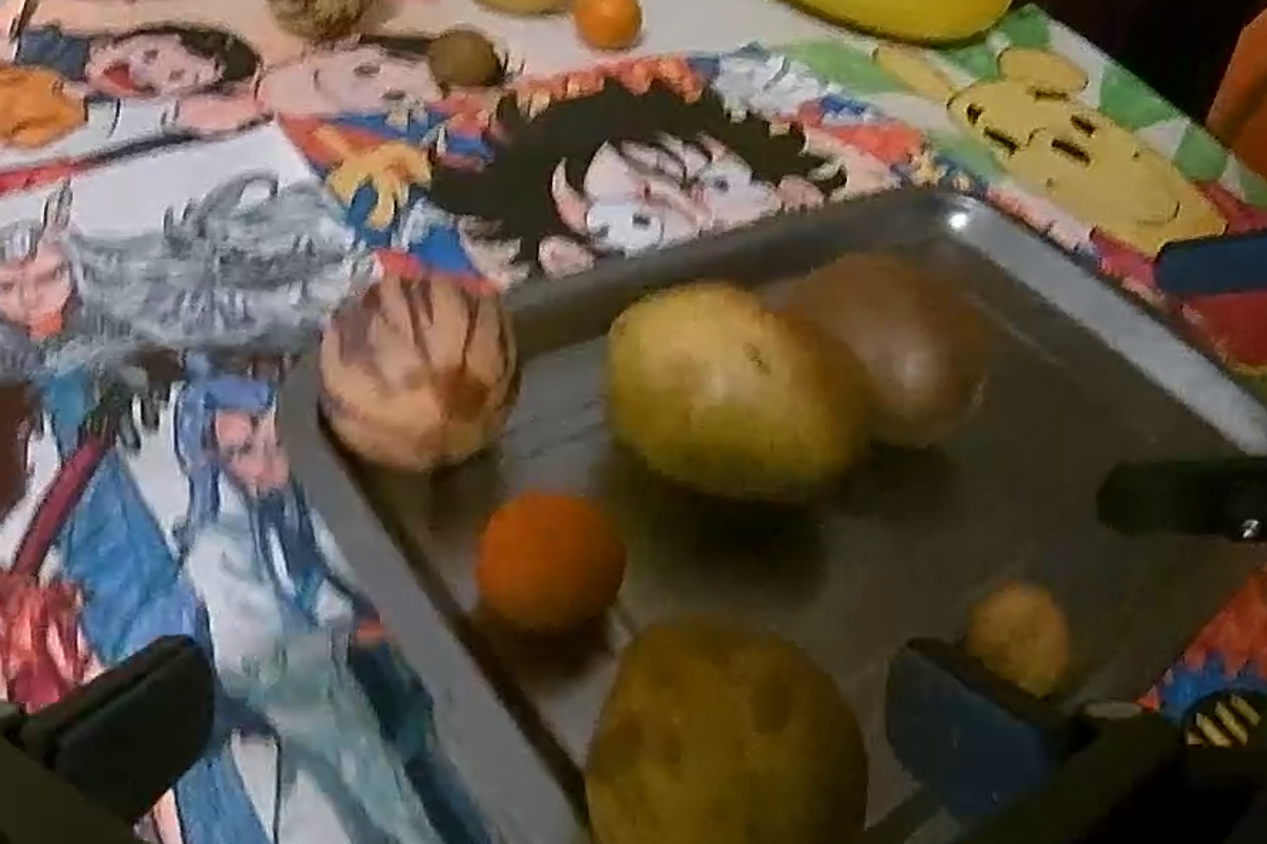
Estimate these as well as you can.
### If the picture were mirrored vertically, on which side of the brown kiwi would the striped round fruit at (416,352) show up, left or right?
Left

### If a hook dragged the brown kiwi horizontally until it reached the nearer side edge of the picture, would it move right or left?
Right

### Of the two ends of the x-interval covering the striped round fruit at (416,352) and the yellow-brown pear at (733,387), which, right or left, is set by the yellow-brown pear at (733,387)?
Right

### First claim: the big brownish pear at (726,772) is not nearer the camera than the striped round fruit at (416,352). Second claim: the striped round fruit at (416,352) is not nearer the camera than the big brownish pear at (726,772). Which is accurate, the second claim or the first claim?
The second claim

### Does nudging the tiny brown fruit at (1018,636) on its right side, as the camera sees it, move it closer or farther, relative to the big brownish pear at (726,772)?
Closer

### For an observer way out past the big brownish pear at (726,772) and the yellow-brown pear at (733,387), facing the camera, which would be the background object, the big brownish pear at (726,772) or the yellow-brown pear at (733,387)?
The big brownish pear

